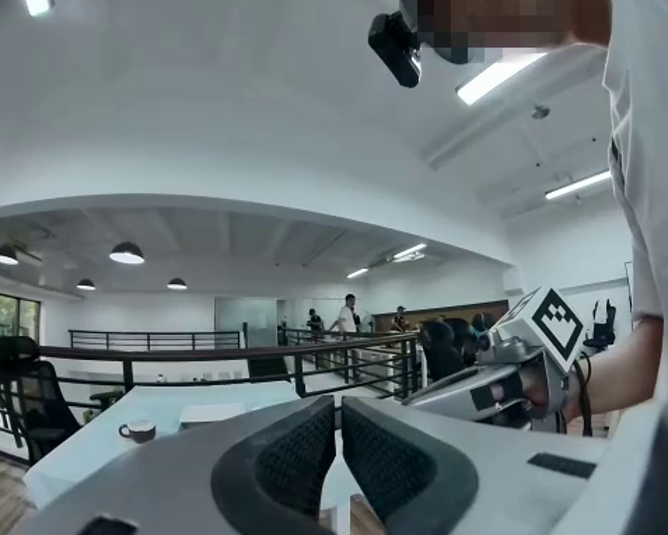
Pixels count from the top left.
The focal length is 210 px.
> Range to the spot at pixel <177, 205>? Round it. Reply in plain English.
Measured from the camera, the spot at pixel <177, 205> is 61 inches away.
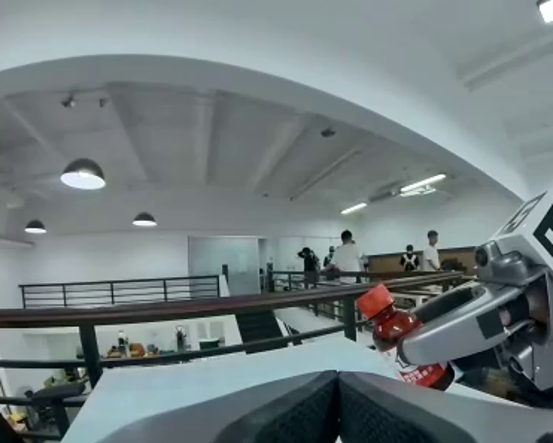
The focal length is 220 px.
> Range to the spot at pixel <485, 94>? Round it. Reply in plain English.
Measured from the camera, the spot at pixel <485, 94> is 88 inches away.
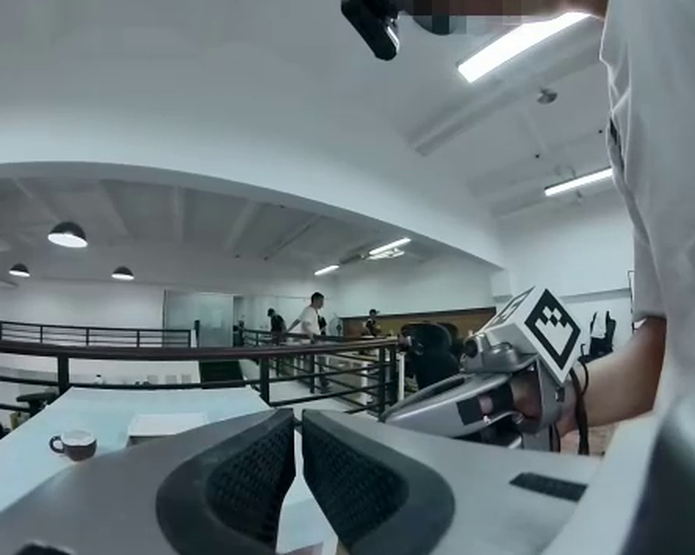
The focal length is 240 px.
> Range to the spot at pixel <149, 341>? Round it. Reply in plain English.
Measured from the camera, the spot at pixel <149, 341> is 187 inches away.
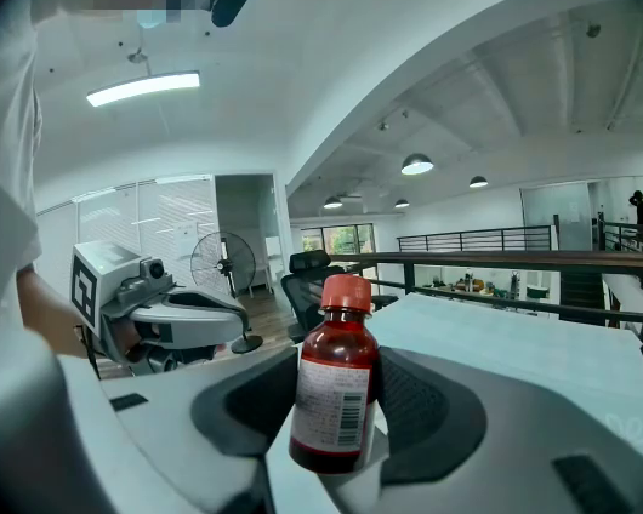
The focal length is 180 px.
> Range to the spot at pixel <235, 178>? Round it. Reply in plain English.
Measured from the camera, the spot at pixel <235, 178> is 107 inches away.
